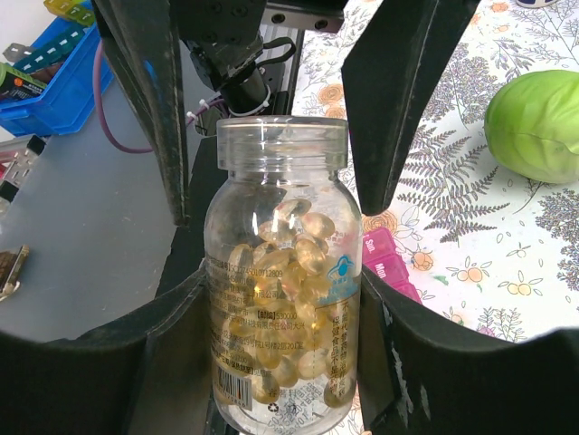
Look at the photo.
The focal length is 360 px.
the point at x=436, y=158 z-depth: 37.2 cm
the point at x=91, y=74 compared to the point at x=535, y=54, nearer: The point at x=535, y=54
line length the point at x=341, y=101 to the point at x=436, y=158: 15.6 cm
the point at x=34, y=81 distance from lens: 61.6 cm
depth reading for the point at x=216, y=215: 10.4 cm
